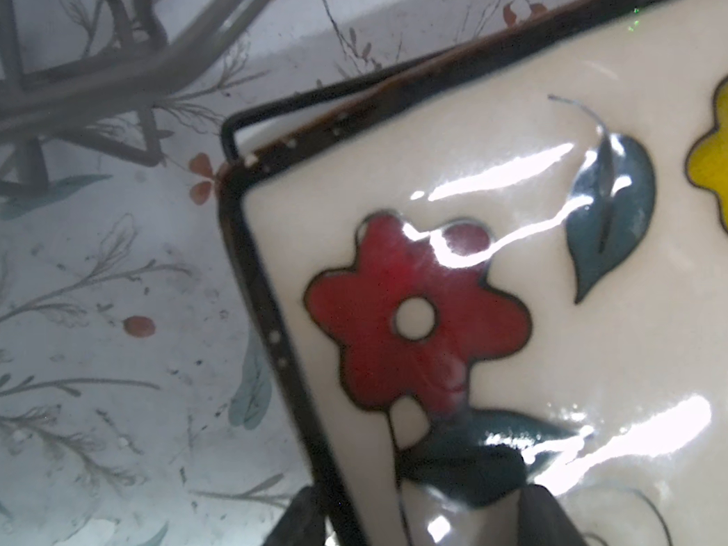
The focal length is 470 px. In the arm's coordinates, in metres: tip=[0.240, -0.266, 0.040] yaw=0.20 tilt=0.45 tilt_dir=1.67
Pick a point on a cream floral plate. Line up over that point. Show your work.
Cream floral plate: at (701, 259)
Where the gripper would land: (423, 515)
Gap right in the picture ≈ 0.060 m
Gap up in the picture ≈ 0.048 m
Picture right, in the arm's axes = (cos(yaw), sin(yaw)) = (cos(0.20), sin(0.20)) = (0.980, 0.199)
Picture up, in the arm's axes = (-sin(yaw), cos(yaw)) = (-0.199, 0.980)
Move = gap right × picture right + gap up × picture up = 0.060 × (0.980, 0.199) + 0.048 × (-0.199, 0.980) = (0.049, 0.059) m
Goal = tip + move = (0.240, -0.266) + (0.049, 0.059) = (0.289, -0.207) m
Distance to move = √(0.049² + 0.059²) = 0.077 m
Lined up before the move (within 0.02 m)? 0.077 ≥ 0.02, so no
